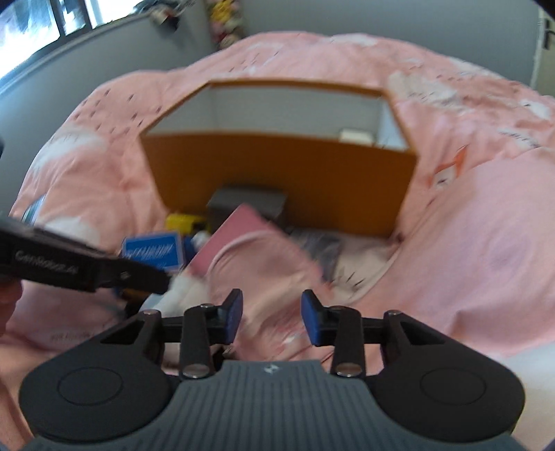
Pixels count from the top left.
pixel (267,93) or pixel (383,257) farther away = pixel (267,93)
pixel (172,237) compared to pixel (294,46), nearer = pixel (172,237)
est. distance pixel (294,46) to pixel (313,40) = 153 mm
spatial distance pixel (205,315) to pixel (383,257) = 236 mm
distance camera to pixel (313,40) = 909 mm
